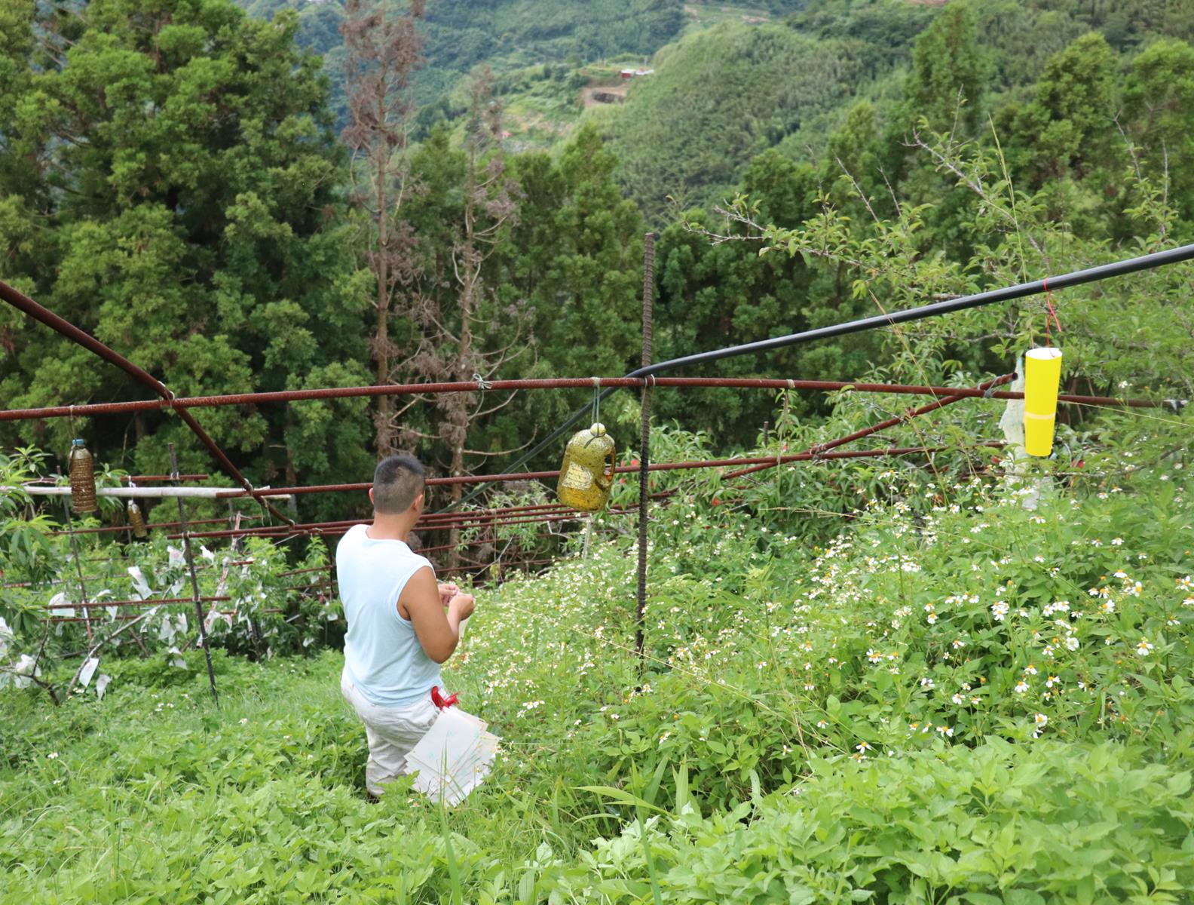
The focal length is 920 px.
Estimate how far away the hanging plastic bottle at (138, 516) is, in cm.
586.3
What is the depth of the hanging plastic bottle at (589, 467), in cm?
278.7
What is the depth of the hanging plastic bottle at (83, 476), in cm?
378.5
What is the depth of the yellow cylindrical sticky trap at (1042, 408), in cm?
216.4
